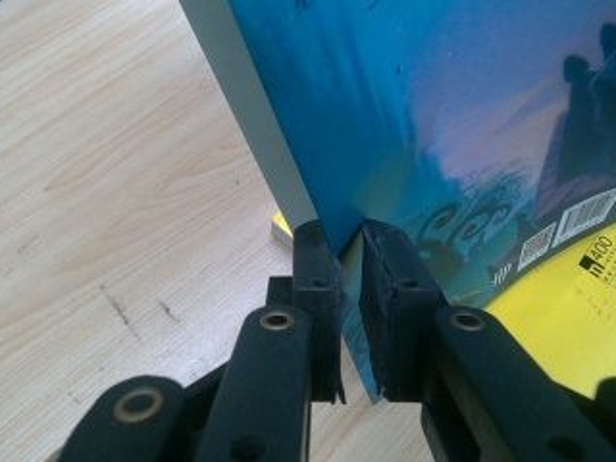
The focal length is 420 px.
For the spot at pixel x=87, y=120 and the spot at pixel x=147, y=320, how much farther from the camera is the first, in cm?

Close to 5.6 centimeters.

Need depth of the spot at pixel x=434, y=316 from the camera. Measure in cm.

7.1 centimeters, roughly.

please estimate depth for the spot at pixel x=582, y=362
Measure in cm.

It's 21.6 centimeters away.

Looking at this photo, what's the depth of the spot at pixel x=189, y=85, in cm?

Somewhere near 30.6 centimeters.

